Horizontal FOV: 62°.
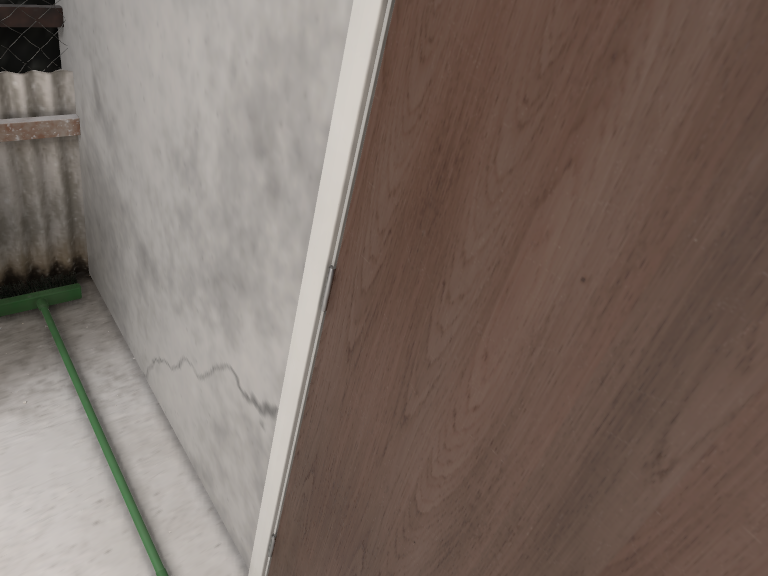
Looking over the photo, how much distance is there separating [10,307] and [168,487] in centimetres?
89.1

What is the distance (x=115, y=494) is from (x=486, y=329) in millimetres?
1452

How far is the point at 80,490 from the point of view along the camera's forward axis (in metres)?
1.781

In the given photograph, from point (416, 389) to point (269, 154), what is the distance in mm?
477

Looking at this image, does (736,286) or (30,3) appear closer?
(736,286)

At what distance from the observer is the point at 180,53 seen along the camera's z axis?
4.223 ft

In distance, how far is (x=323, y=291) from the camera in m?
1.040

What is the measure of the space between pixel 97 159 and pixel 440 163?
1563 millimetres

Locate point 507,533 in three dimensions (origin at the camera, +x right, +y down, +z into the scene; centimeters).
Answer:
(15.8, 31.4, 82.0)

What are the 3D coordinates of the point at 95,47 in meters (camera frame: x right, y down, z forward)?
(-0.778, -0.649, 1.728)

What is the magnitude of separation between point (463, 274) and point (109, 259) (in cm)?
171.1

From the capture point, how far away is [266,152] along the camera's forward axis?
1.095 m

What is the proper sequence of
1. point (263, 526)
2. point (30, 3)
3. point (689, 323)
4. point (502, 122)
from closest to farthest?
point (689, 323) < point (502, 122) < point (263, 526) < point (30, 3)

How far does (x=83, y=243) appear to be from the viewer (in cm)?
236.7

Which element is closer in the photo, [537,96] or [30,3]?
[537,96]

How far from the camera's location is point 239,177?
1.202m

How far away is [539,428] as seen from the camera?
28.79 inches

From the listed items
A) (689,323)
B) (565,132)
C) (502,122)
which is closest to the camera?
(689,323)

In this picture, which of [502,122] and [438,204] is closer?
[502,122]

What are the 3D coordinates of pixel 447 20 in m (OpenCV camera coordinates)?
(0.069, -0.292, 0.699)

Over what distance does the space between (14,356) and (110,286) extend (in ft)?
1.206

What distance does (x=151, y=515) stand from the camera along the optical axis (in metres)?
1.771

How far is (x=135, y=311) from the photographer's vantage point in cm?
203.4
